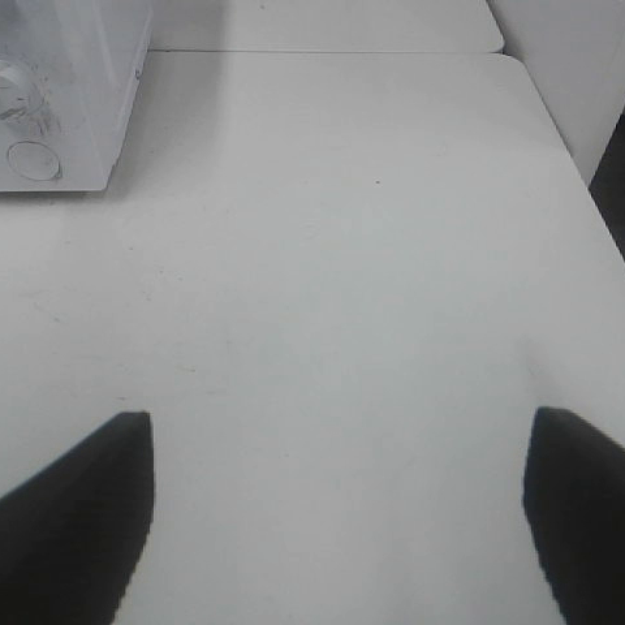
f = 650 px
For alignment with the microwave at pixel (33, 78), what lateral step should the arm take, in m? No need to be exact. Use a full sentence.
Centering the tool tip on the microwave at pixel (33, 78) calls for a sideways translation of 0.20 metres to the left.
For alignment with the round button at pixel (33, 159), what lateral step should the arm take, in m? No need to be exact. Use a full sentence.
Centering the tool tip on the round button at pixel (33, 159) calls for a sideways translation of 0.22 metres to the left.
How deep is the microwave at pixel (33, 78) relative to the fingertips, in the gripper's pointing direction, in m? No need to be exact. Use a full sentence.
Only counting the approach direction, the microwave at pixel (33, 78) is forward of the fingertip plane by 0.36 metres.
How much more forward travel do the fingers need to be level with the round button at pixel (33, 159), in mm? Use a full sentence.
The remaining forward travel before the fingers are even with the round button at pixel (33, 159) is 388 millimetres.
